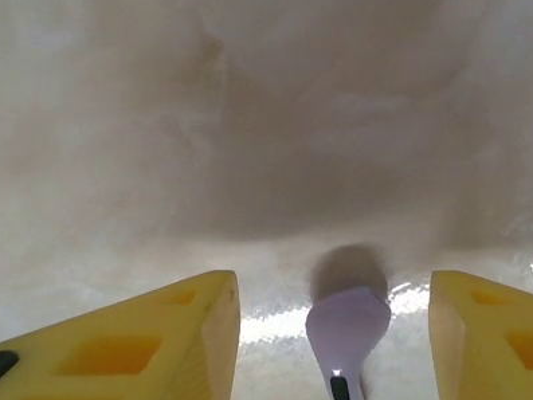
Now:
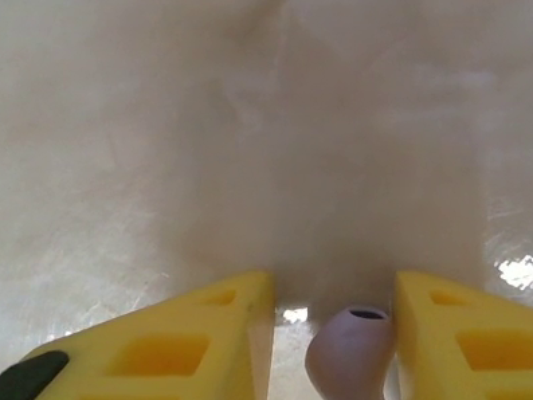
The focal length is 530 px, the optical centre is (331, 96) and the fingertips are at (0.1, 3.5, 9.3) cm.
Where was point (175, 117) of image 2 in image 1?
[140, 149]
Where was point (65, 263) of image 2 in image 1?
[64, 275]
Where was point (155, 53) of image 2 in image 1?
[118, 97]
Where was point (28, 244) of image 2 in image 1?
[33, 261]
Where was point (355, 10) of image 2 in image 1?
[281, 52]
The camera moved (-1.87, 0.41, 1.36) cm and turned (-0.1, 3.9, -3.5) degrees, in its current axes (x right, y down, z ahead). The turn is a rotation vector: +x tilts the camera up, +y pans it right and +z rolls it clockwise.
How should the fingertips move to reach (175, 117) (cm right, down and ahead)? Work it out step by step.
Match in image 1: (140, 149)
Lens distortion: small
Corrected for the turn = (140, 149) rotated by (0.1, -3.9, 3.5) degrees = (95, 136)
Shift in x = 95 − 175 = -80 px
Pixels from centre = 95 − 331 = -236 px
Depth = (focal length × move right − pixels from centre × move ahead) / shift = (530 × (-1.87) − (-236) × 1.36) / (-80) = (-991.1 − (-320.96)) / (-80) = -670.14 / (-80) = 8.4 cm
Right of the camera = (x − centre x) × depth / focal length = (175 − 331) × 8.4 / 530 = -2.5 cm
Down from the camera = (y − centre y) × depth / focal length = (117 − 96) × 8.4 / 530 = 0.3 cm
Offset = (right, down, depth) − fingertips = (-2.5, 0.3, 8.4) − (0.1, 3.5, 9.3) = (-2.6, -3.2, -0.9) cm
Would the fingertips close on that exact spot? no
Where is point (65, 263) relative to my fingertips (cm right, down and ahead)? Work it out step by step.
Match in image 1: (64, 275)
Lens distortion: small
Corrected for the turn = (64, 275) rotated by (0.1, -3.9, 3.5) degrees = (6, 262)
Shift in x = 6 − 65 = -59 px
Pixels from centre = 6 − 331 = -325 px
Depth = (focal length × move right − pixels from centre × move ahead) / shift = (530 × (-1.87) − (-325) × 1.36) / (-59) = (-991.1 − (-442)) / (-59) = -549.1 / (-59) = 9.3 cm
Right of the camera = (x − centre x) × depth / focal length = (65 − 331) × 9.3 / 530 = -4.7 cm
Down from the camera = (y − centre y) × depth / focal length = (263 − 96) × 9.3 / 530 = 2.9 cm
Offset = (right, down, depth) − fingertips = (-4.7, 2.9, 9.3) − (0.1, 3.5, 9.3) = (-4.8, -0.6, 0.0) cm
Would the fingertips close on that exact spot? maybe
